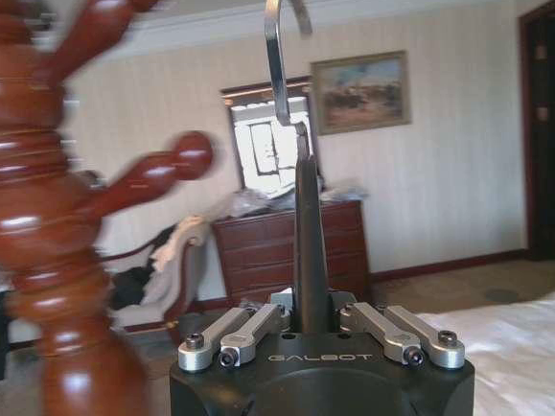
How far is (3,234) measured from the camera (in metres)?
0.247

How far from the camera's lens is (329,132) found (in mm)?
3282

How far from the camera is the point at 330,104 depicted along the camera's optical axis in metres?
3.243

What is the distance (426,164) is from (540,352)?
238.4 centimetres

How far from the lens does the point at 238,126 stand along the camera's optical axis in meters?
3.244

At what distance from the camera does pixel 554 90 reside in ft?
10.116

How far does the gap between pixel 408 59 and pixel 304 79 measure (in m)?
0.912

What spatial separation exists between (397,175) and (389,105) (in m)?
0.615

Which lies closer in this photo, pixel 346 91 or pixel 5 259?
pixel 5 259

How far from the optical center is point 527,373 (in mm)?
1080

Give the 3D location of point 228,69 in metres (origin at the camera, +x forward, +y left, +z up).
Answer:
(3.209, 0.409, 1.169)

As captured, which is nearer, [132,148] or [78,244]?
[78,244]

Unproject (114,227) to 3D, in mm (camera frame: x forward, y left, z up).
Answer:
(3414, 1457, -176)

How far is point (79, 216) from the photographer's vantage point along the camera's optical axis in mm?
268

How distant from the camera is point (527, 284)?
2.945 m

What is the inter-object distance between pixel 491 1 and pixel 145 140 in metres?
3.157
